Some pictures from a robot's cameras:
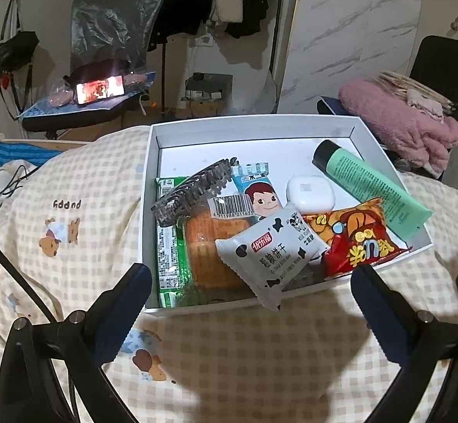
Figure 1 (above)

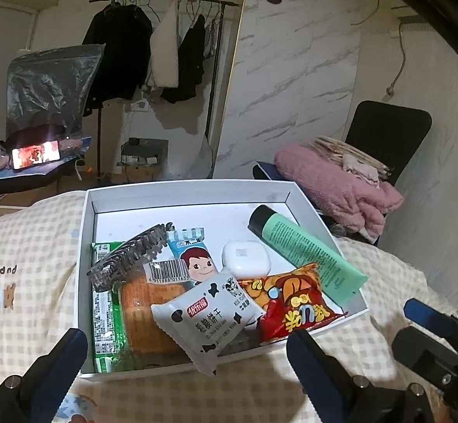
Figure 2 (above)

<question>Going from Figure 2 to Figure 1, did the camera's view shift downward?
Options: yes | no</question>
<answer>yes</answer>
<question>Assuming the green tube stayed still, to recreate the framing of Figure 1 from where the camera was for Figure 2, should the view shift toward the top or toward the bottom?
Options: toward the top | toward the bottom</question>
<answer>toward the bottom</answer>
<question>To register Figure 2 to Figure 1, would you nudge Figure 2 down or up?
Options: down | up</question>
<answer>up</answer>
